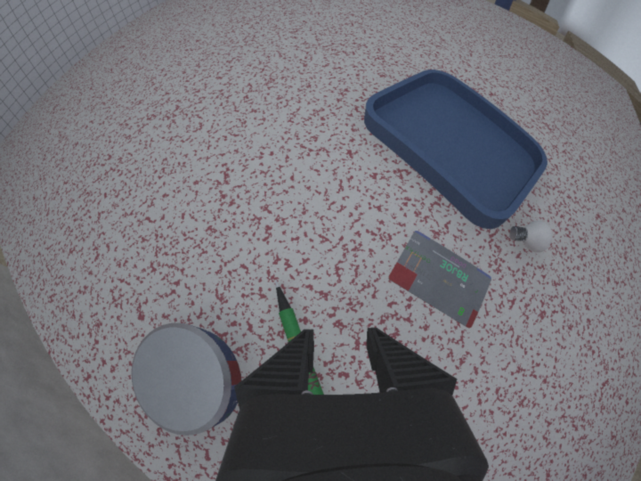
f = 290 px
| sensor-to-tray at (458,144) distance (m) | 0.29 |
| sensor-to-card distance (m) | 0.23 |
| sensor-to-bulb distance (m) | 0.22 |
